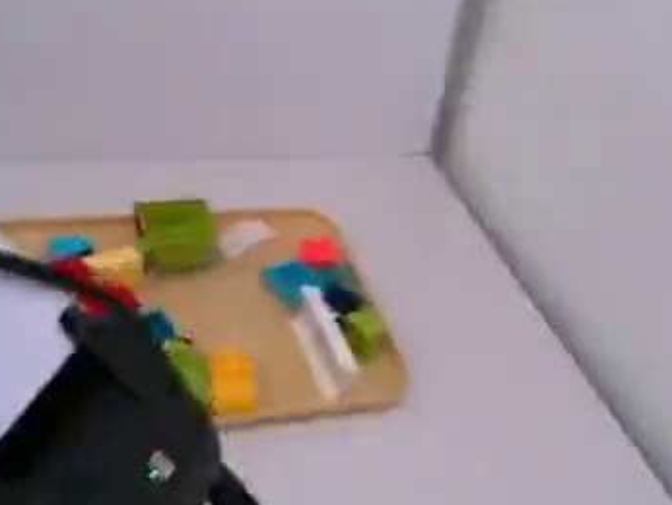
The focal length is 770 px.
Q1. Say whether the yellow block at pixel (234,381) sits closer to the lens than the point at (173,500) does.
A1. Nope

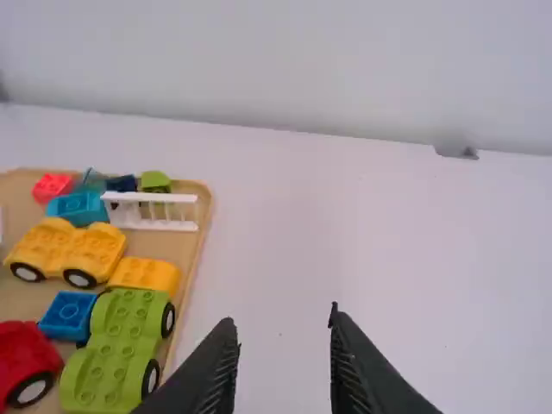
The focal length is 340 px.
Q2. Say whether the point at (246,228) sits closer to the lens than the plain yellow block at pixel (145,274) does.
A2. Nope

